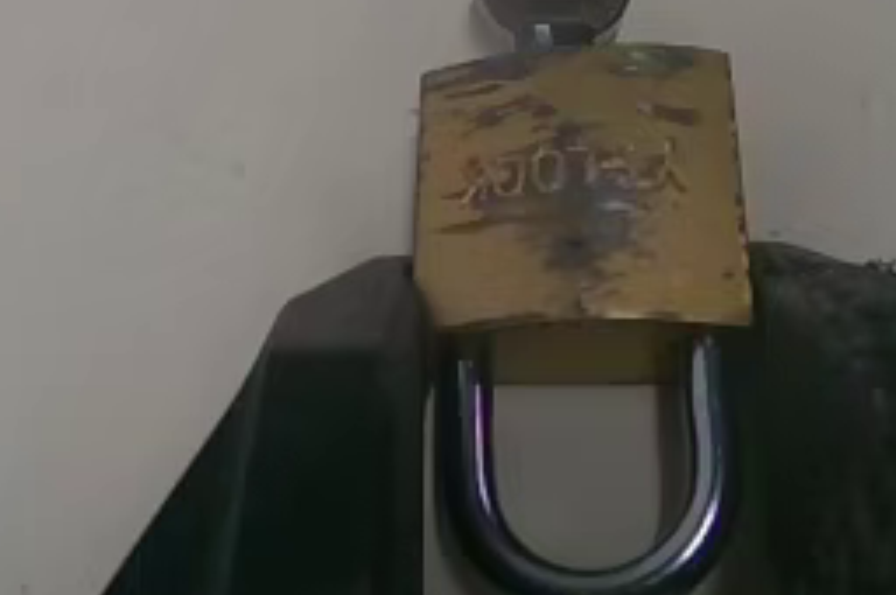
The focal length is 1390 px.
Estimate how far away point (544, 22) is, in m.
0.111
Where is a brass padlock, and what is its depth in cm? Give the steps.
Position in the image: (582, 232)
Edge pixels: (416, 282), (747, 253)
Apparent size = sqrt((747 - 416)^2 + (282 - 253)^2) = 332 px
Physical size: about 2.3 cm
Distance from the camera = focal length * physical size / apparent size = 1390 * 2.3 / 332 = 9.6 cm
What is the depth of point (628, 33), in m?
0.120
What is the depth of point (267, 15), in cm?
12.3
